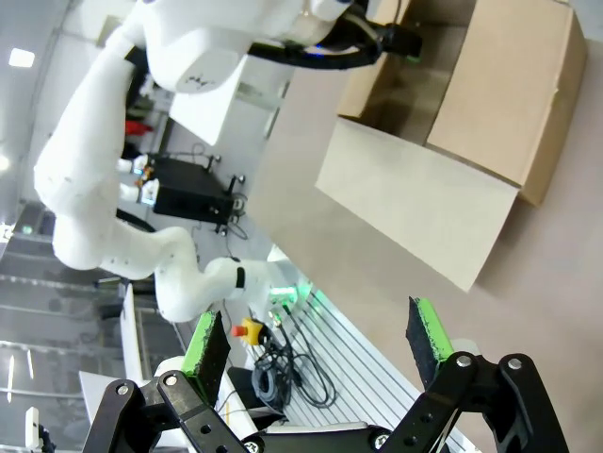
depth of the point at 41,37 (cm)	292.9
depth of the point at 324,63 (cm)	33.4
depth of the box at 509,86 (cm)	30.1
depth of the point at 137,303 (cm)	302.9
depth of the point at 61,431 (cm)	209.8
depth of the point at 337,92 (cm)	73.3
